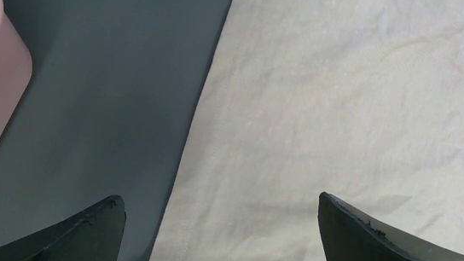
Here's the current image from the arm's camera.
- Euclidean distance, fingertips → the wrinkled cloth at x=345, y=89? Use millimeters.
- 173 millimeters.
